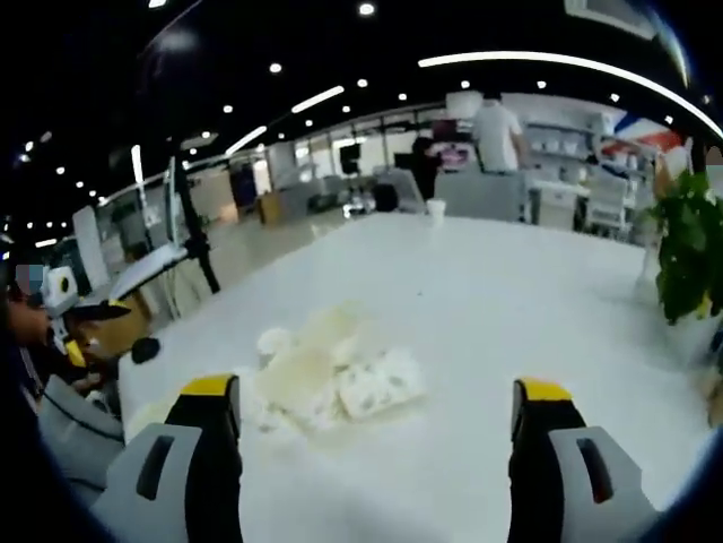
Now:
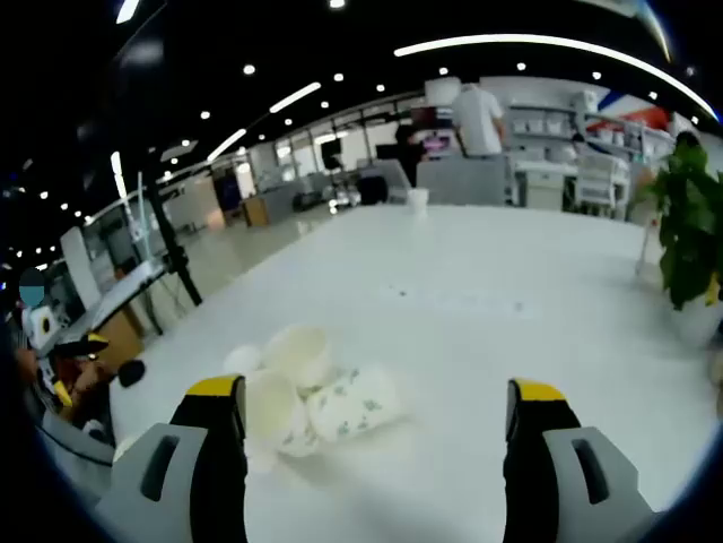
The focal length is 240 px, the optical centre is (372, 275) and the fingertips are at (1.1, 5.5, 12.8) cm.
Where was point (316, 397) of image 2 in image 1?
[346, 374]
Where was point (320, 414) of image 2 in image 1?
[347, 390]
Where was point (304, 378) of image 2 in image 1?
[335, 356]
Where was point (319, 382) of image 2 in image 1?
[347, 362]
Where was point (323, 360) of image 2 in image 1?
[347, 346]
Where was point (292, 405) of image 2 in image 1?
[324, 378]
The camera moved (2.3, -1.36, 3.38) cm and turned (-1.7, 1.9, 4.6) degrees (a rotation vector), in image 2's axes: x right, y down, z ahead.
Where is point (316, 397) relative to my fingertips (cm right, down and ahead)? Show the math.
In image 1: (346, 374)
Lens distortion: too large to triangulate
Depth ≈ 19.0 cm
Right of the camera ≈ -5.0 cm
Down from the camera ≈ 10.9 cm
From the fingertips = (right, down, depth) − fingertips = (-5.0, 10.9, 19.0) − (1.1, 5.5, 12.8) = (-6.1, 5.4, 6.2) cm
If I closed now, would that point be between the fingertips? no
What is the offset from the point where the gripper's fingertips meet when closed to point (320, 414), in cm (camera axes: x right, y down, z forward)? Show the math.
In image 1: (347, 390)
Lens distortion: too large to triangulate
Depth ≈ 18.1 cm
Right of the camera ≈ -4.6 cm
Down from the camera ≈ 12.2 cm
From the fingertips = (right, down, depth) − fingertips = (-4.6, 12.2, 18.1) − (1.1, 5.5, 12.8) = (-5.7, 6.7, 5.3) cm
If I closed now, would that point be between the fingertips? no
